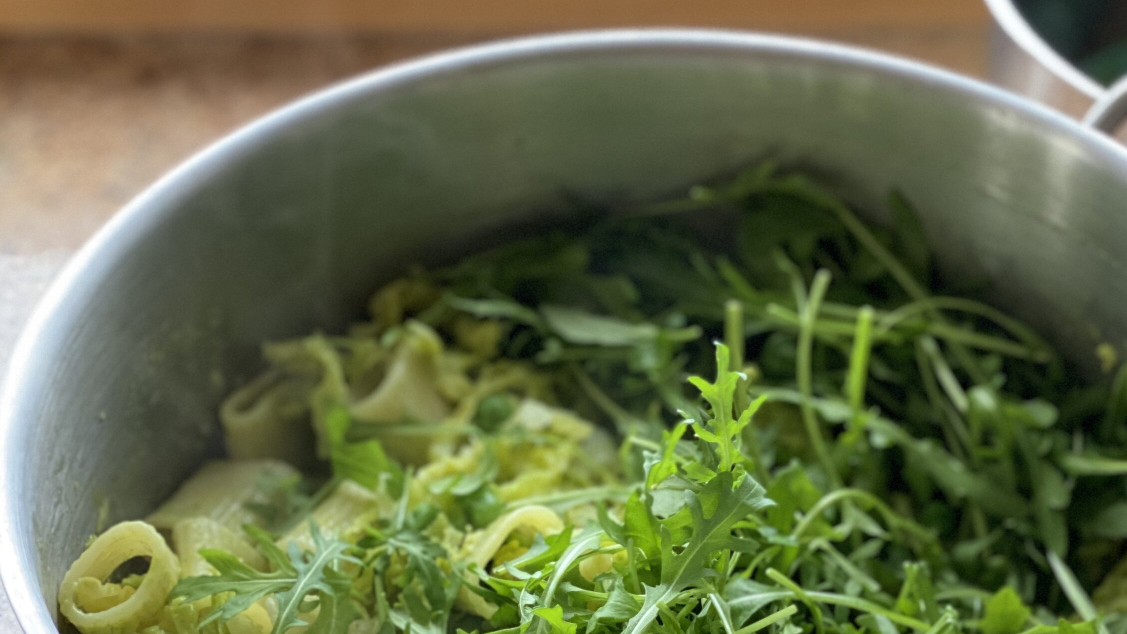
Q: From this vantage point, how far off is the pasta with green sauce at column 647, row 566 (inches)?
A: 18.7 in
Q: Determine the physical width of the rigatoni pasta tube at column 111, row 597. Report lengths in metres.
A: 0.024 m
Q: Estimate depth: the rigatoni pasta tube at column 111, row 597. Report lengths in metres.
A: 0.495 m
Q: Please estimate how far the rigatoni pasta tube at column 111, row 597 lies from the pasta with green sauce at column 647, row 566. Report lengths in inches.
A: 4.2 in
